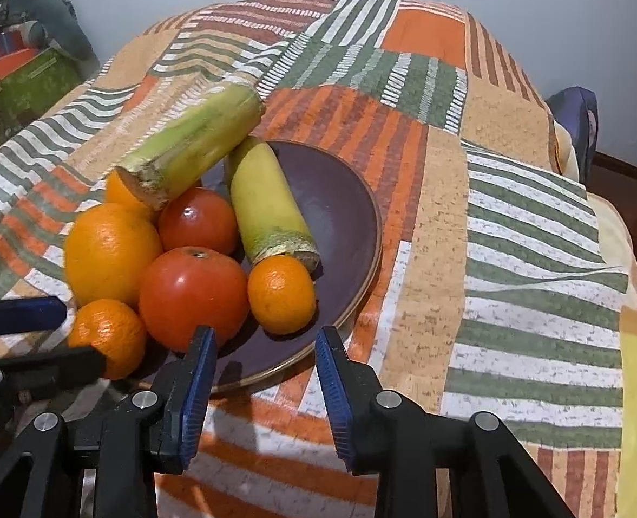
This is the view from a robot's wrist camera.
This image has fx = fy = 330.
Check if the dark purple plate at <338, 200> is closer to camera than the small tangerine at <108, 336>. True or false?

false

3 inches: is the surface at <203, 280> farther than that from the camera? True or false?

true

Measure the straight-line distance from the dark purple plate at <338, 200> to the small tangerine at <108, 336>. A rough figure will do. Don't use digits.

six inches

